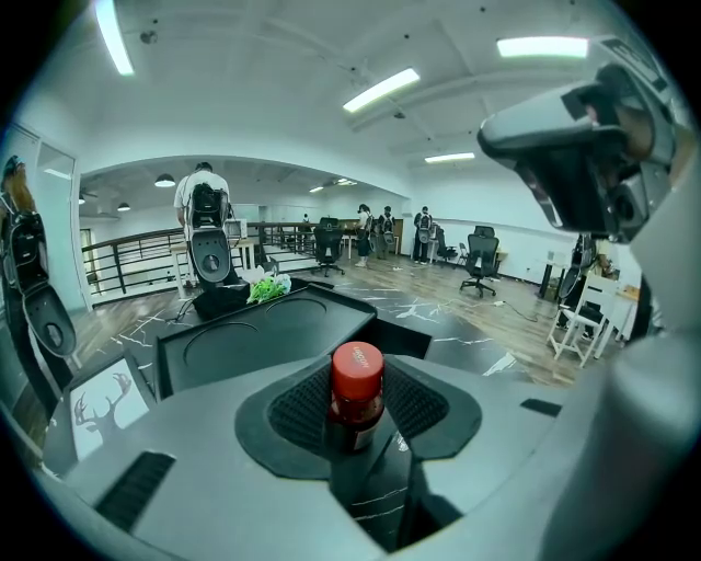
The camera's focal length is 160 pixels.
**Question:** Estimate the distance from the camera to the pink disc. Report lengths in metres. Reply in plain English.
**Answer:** This photo doesn't show any pink disc.

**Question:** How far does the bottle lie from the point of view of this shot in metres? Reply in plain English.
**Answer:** It's roughly 0.07 meters from the lens.

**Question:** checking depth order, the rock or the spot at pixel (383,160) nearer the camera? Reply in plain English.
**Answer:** I can't spot any rock.

